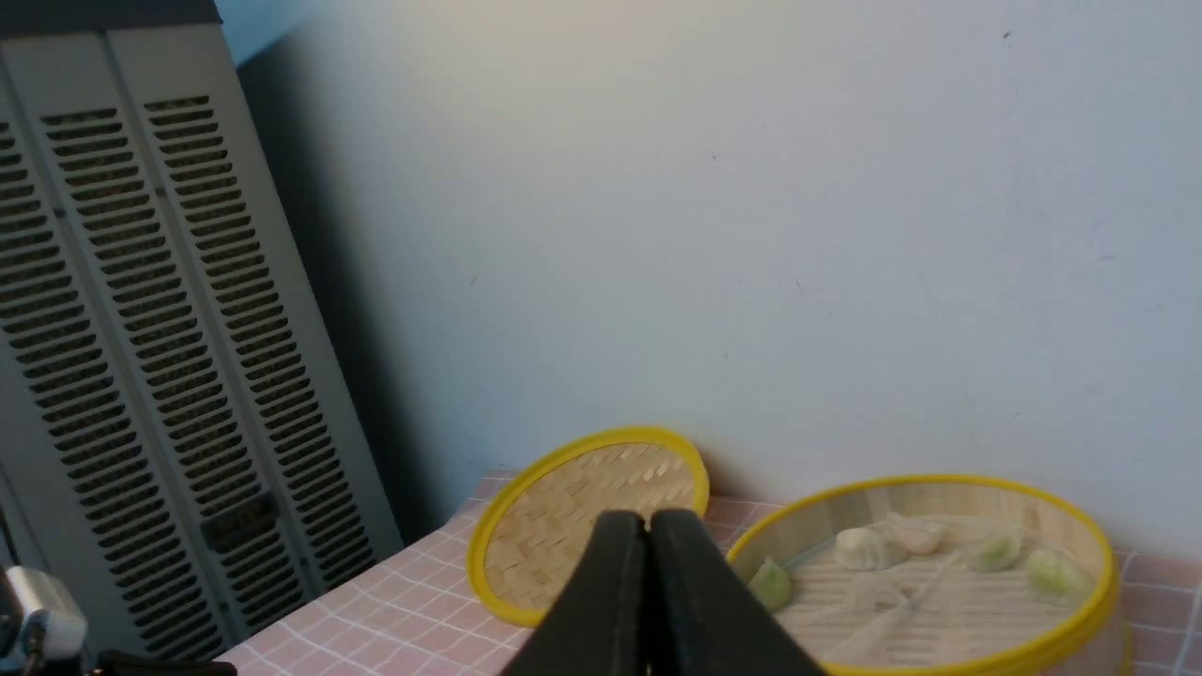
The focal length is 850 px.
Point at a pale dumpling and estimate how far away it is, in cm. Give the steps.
Position in the image: (866, 550)
Opposite edges: (835, 549), (903, 549)
Size in pixels = 903 - 835 = 68 px
Real size: about 5.3 cm
Depth = focal length * real size / size in pixels = 850 * 5.3 / 68 = 66.2 cm
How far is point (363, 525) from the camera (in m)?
1.308
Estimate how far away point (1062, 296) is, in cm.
60.6
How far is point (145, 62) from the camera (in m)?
1.085
